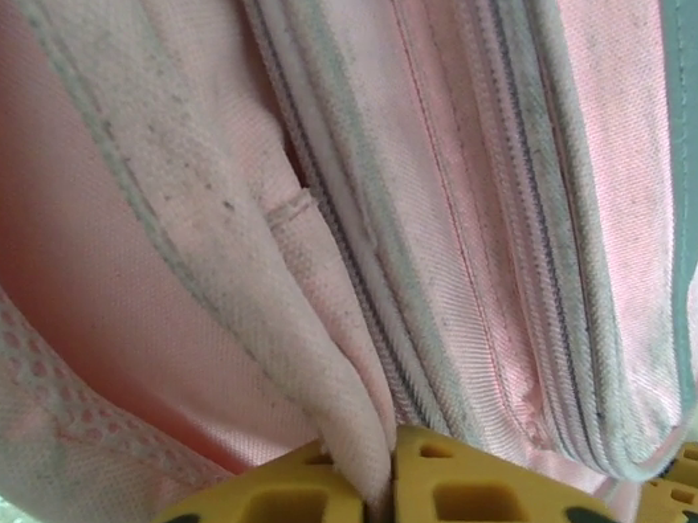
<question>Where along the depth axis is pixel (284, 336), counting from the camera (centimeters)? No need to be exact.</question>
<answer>About 7 centimeters.</answer>
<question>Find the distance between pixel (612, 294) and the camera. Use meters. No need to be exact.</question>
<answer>About 0.10 meters.</answer>
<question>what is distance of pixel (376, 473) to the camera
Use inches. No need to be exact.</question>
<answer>About 3 inches.</answer>
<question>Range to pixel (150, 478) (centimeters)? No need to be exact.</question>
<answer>About 9 centimeters.</answer>
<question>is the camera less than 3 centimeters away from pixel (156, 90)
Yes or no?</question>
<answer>No.</answer>
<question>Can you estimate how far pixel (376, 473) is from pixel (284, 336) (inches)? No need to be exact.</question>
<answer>About 1 inch.</answer>
